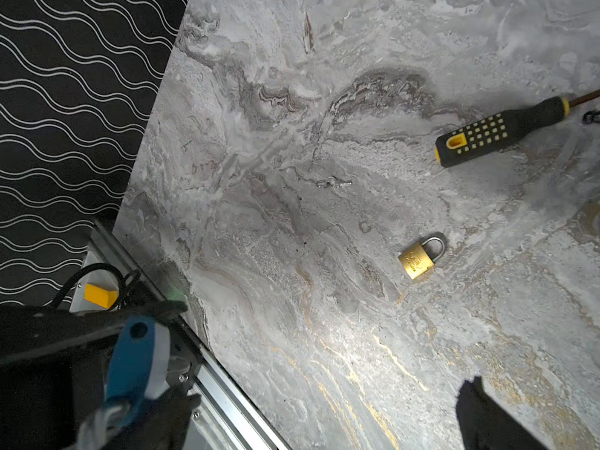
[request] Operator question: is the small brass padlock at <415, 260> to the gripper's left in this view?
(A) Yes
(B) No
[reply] B
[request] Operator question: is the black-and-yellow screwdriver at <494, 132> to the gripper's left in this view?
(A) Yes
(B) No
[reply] B
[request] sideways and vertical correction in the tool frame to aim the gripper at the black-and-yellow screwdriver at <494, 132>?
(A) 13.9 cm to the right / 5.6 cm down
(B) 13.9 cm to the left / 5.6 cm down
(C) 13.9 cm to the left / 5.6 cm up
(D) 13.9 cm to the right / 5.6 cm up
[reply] D
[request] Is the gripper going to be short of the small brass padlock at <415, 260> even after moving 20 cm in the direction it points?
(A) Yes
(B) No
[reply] B
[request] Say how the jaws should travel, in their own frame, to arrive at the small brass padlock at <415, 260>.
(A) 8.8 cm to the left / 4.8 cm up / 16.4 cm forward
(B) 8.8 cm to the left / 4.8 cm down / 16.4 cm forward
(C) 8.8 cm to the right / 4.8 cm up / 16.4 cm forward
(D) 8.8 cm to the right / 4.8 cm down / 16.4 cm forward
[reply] D
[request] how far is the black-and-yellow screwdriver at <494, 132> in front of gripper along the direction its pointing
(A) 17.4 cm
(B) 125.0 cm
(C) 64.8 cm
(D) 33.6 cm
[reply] A
